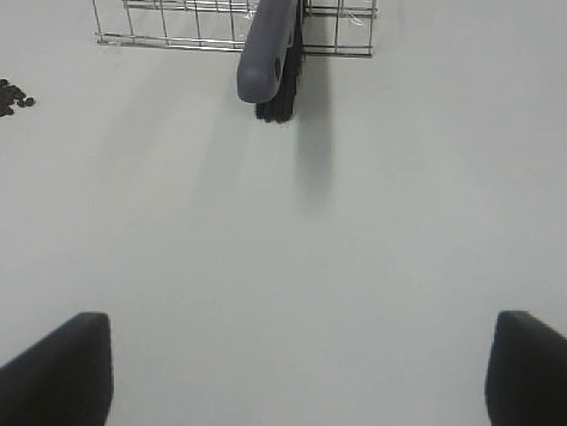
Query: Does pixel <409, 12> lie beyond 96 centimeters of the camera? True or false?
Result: false
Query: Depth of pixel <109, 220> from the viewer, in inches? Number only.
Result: 19.1
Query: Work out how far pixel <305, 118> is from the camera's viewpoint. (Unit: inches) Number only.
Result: 22.2
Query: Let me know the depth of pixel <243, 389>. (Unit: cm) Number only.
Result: 38.4
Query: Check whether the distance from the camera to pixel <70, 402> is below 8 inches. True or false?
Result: true
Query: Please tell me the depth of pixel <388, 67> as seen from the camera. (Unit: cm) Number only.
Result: 61.5
